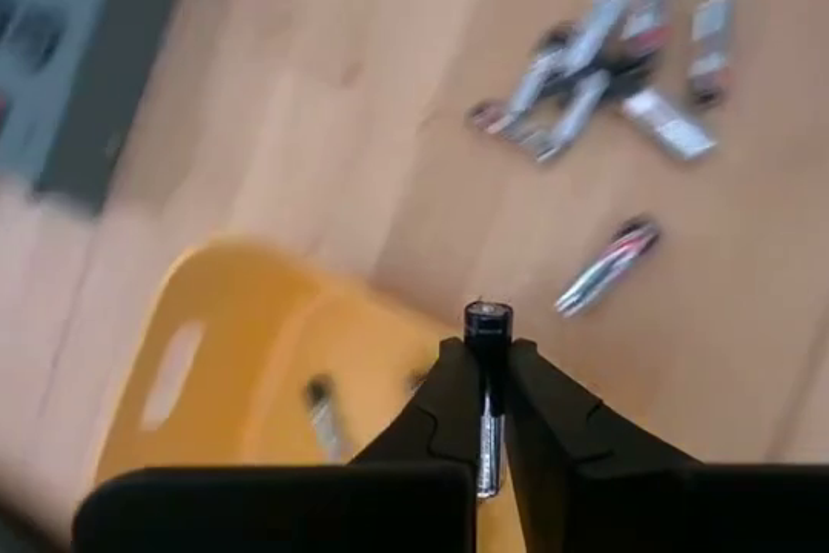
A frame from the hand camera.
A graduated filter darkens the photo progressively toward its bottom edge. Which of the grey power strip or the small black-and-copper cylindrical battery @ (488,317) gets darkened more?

the small black-and-copper cylindrical battery

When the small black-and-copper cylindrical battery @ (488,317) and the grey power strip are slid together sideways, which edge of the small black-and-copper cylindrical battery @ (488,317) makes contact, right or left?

left

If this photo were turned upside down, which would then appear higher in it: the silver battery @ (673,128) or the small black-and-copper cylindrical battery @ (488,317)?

the small black-and-copper cylindrical battery

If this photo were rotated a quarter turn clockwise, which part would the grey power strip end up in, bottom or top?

top

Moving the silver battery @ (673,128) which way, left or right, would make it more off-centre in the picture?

right

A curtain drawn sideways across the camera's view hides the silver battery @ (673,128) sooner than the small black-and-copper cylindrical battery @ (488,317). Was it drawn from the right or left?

right

